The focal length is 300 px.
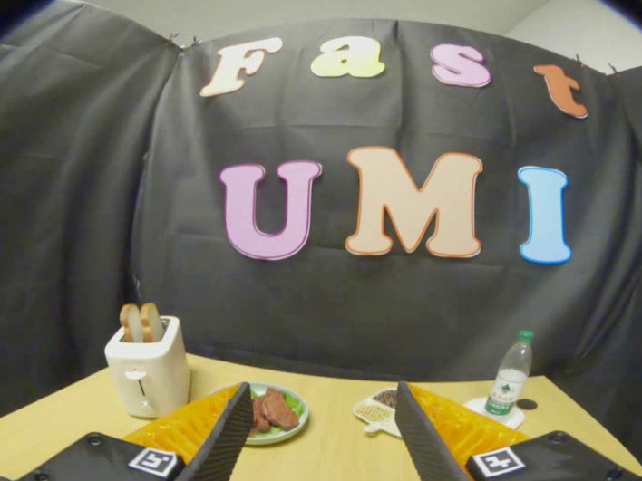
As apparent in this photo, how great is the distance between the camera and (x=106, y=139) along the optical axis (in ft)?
2.519

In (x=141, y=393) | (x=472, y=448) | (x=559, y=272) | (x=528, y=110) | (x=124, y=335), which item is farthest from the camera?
(x=528, y=110)

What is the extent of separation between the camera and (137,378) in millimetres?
380

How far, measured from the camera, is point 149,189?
0.881 meters

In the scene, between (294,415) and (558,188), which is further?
(558,188)

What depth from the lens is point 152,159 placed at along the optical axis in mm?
890

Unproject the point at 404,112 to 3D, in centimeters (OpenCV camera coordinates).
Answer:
(23.8, -44.1, 78.1)

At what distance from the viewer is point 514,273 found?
69.0 centimetres

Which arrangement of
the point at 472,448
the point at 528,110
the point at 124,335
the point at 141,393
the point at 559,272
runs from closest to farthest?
the point at 472,448 < the point at 141,393 < the point at 124,335 < the point at 559,272 < the point at 528,110

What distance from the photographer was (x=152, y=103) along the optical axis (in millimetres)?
900

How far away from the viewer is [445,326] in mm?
726

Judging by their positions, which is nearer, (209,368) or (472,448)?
(472,448)

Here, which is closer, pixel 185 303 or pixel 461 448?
pixel 461 448

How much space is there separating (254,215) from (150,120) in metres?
0.649

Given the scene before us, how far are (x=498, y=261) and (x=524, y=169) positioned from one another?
0.325m

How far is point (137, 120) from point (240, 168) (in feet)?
1.702

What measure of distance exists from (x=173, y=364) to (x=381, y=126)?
33.39 inches

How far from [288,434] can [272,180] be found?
72.6cm

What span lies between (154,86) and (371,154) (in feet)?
3.028

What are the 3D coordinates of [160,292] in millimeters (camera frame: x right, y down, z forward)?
(-536, 180, 871)

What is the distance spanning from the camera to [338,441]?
418mm

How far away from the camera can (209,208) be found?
859mm

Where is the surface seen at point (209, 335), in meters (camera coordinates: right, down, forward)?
(-0.363, 0.338, 0.857)
